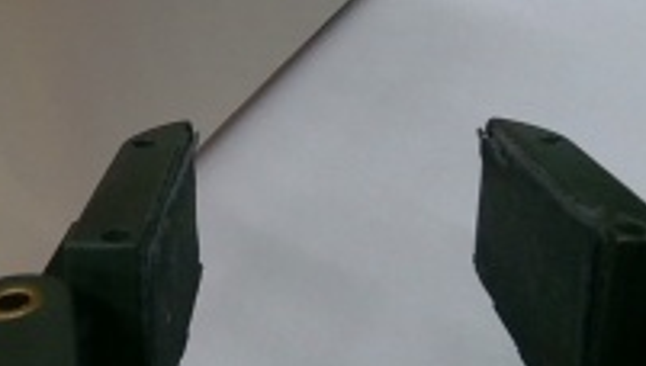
I wonder if the spot at pixel (x=512, y=210) is further away from the camera than the spot at pixel (x=175, y=91). Yes or no?
No

Estimate the distance from the camera to the spot at pixel (x=24, y=255). A rough figure will do.
Approx. 15 cm

Camera-to-spot at pixel (x=451, y=329) range? A rough figure will do.
Approx. 17 cm

Could you estimate how far the spot at pixel (x=412, y=162) is from the camera? A rough figure will do.
Approx. 20 cm

